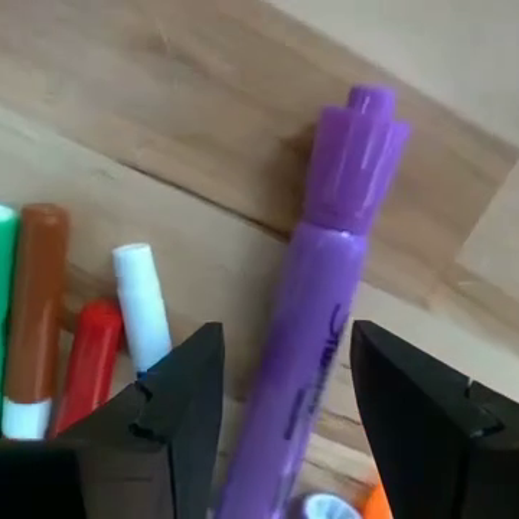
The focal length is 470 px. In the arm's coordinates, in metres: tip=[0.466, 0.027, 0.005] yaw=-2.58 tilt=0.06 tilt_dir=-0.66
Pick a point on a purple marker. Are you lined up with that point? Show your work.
Purple marker: pixel (312, 312)
Going straight down, the gripper lands at: (293, 340)
Offset right in the image ≈ 0.003 m
Offset up in the image ≈ 0.009 m
Image right, in the arm's axes = (cos(yaw), sin(yaw)) = (cos(-2.58), sin(-2.58)) = (-0.846, -0.533)
Image up, in the arm's axes = (-sin(yaw), cos(yaw)) = (0.533, -0.846)
Move = offset right × image right + offset up × image up = 0.003 × (-0.846, -0.533) + 0.009 × (0.533, -0.846) = (0.002, -0.009) m
New position = tip + move = (0.466, 0.027) + (0.002, -0.009) = (0.468, 0.018) m
Distance to move = √(0.002² + (-0.009)²) = 0.009 m
Lined up (within 0.02 m)? 0.009 < 0.02, so yes
